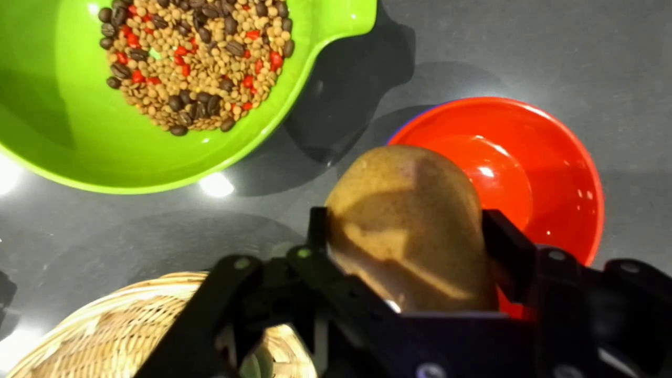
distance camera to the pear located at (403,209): 0.144m
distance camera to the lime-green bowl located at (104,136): 0.232m
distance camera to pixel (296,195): 0.275m
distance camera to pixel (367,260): 0.142m
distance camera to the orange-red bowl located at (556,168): 0.239m
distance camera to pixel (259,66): 0.241m
